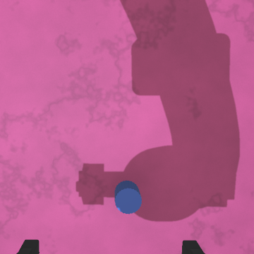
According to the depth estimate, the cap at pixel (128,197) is 22.0 centimetres from the camera.
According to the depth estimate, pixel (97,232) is 24.3 centimetres from the camera.
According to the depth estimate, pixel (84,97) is 22.8 centimetres from the camera.
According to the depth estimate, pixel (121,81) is 22.8 centimetres from the camera.
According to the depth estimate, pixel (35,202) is 23.6 centimetres from the camera.
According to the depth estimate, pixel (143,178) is 24.0 centimetres from the camera.
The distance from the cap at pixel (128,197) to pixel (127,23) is 15.2 centimetres.
